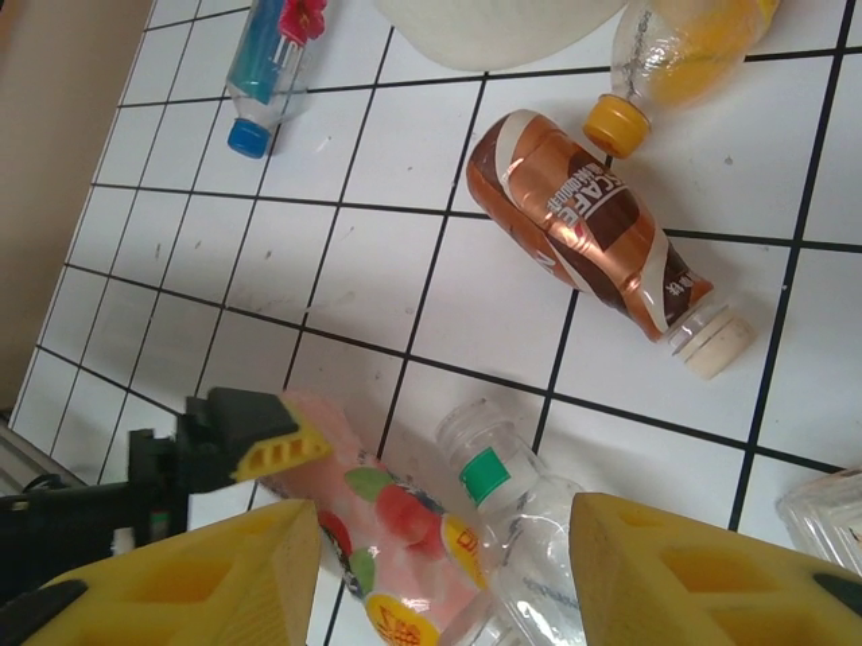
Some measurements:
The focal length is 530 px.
the white cap at (725, 337) left/right from fingers - Right: 12.6 centimetres
measured depth of the white cap at (725, 337) - 23.1 centimetres
